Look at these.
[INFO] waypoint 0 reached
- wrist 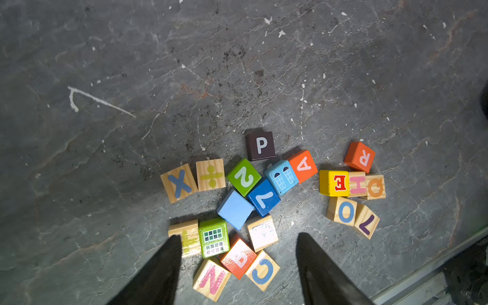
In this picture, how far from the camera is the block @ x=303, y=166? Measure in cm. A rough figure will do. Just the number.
22
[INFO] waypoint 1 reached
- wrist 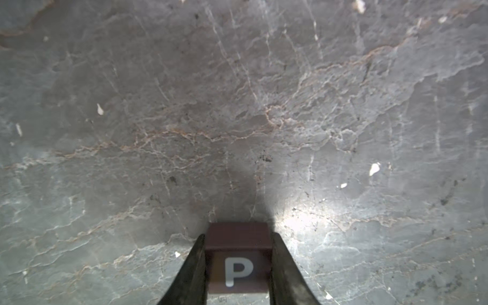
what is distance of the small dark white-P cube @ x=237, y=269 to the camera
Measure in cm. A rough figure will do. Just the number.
8
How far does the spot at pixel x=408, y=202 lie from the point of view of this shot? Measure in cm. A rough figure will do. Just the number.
9
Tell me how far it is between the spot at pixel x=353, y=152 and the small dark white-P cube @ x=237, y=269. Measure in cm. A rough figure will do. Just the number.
7
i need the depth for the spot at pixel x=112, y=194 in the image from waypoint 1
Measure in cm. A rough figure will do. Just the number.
9
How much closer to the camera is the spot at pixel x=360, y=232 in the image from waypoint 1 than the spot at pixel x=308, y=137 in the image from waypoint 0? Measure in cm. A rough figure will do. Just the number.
14
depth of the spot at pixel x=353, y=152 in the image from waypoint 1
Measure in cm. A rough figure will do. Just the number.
9
